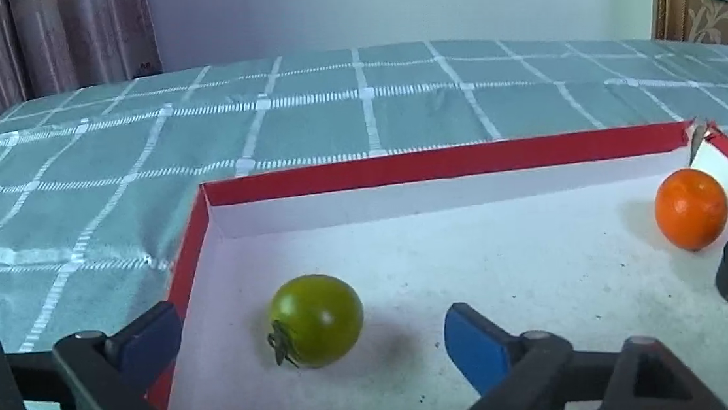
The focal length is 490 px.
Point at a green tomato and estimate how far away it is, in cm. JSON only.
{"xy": [314, 315], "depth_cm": 17.1}
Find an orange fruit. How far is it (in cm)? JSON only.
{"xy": [691, 206], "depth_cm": 19.1}
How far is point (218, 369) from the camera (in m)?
0.185
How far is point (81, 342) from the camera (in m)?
0.094
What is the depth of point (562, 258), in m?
0.215
